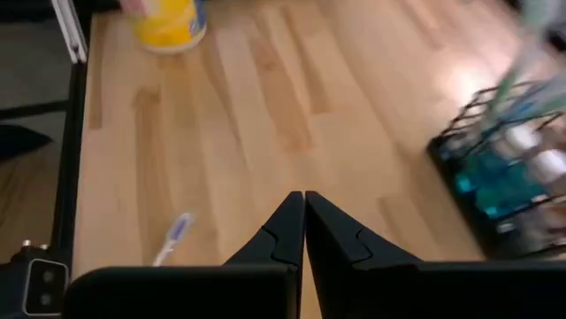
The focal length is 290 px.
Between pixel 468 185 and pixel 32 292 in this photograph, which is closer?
pixel 32 292

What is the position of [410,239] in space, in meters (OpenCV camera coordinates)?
(0.139, 0.089, 0.307)

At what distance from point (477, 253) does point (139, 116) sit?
42.6 centimetres

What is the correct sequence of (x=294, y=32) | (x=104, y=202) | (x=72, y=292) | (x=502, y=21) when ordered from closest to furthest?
(x=72, y=292) < (x=104, y=202) < (x=294, y=32) < (x=502, y=21)

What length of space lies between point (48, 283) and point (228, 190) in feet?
0.57

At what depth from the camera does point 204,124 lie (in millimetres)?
364

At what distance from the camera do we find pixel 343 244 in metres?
0.07

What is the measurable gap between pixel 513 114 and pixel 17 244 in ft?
1.64

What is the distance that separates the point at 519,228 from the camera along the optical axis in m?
0.28

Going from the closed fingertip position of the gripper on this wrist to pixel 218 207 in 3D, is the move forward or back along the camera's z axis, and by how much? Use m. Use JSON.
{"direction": "forward", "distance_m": 0.203}

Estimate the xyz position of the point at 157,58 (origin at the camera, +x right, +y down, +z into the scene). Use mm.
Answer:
(-179, -141, 412)

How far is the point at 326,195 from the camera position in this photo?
0.33 m

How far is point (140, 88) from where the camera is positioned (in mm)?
386

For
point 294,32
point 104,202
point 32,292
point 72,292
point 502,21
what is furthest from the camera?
point 502,21

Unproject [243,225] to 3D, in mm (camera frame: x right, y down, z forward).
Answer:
(-40, 73, 303)

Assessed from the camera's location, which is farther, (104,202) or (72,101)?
(72,101)

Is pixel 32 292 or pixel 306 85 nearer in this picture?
pixel 32 292

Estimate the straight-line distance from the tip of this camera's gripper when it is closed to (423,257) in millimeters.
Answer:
250

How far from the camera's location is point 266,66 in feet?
1.37

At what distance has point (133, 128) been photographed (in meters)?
0.36

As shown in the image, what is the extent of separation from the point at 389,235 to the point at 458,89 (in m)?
0.26

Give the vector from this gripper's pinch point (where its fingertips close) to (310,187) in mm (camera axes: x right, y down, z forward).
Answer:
(23, 17, 221)

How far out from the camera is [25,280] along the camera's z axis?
219mm

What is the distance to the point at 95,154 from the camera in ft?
1.10

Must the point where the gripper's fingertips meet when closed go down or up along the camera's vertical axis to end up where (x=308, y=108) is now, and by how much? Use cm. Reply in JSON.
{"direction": "up", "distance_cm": 8.3}

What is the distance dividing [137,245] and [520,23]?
2.236 ft

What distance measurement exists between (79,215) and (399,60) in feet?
1.54
